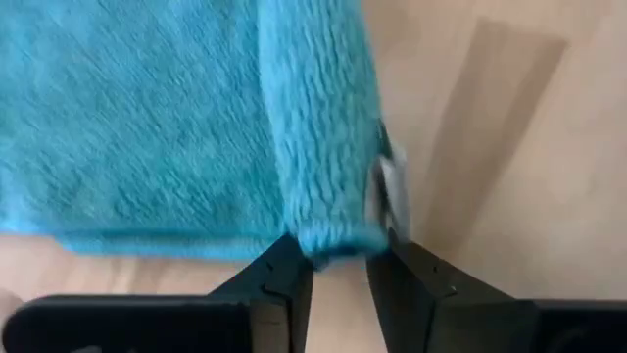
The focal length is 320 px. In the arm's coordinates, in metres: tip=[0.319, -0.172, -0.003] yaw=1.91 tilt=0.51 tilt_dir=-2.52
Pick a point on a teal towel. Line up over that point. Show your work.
Teal towel: at (147, 127)
Spot straight below the gripper: (345, 234)
Gap right in the image ≈ -0.078 m
Gap up in the image ≈ 0.041 m
Image right, in the arm's axes = (cos(yaw), sin(yaw)) = (cos(1.91), sin(1.91)) = (-0.333, 0.943)
Image up, in the arm's axes = (-sin(yaw), cos(yaw)) = (-0.943, -0.333)
Move = gap right × image right + gap up × image up = -0.078 × (-0.333, 0.943) + 0.041 × (-0.943, -0.333) = (-0.013, -0.087) m
Goal = tip + move = (0.319, -0.172) + (-0.013, -0.087) = (0.306, -0.259) m
Distance to move = √((-0.013)² + (-0.087)²) = 0.088 m
Lined up to begin with (within 0.02 m)? 0.088 ≥ 0.02, so no
